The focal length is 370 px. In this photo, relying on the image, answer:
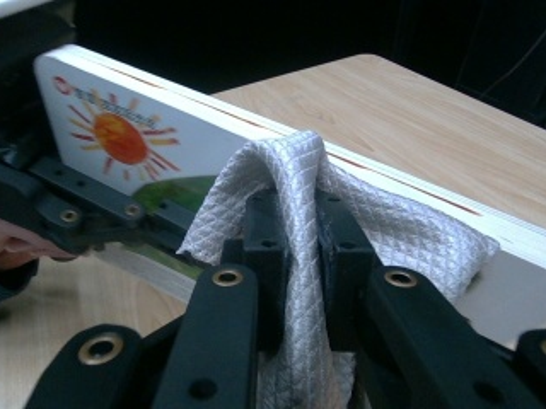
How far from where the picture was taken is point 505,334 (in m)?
0.12

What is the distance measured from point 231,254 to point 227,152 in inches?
1.38

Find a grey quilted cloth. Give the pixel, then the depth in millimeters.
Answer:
(296, 171), 87 millimeters

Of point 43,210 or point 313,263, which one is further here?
point 43,210

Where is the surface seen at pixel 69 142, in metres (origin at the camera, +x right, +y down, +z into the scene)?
(-0.080, -0.025, 0.142)

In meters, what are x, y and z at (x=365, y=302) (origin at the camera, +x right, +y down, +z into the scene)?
(0.018, 0.019, 0.074)

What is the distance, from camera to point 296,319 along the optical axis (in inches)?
3.04

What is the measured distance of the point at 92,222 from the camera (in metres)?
0.14

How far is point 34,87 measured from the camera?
13.1cm

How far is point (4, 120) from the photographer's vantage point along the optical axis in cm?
13.3

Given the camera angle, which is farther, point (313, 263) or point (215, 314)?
point (313, 263)

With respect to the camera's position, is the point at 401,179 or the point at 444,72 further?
the point at 444,72

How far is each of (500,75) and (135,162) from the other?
1.50 m

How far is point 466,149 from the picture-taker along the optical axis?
419 millimetres

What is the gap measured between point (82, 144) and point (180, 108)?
5.1 cm

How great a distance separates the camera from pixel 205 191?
0.13 meters

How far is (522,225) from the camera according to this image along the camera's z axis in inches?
4.26

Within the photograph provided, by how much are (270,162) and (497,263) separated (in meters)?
0.06
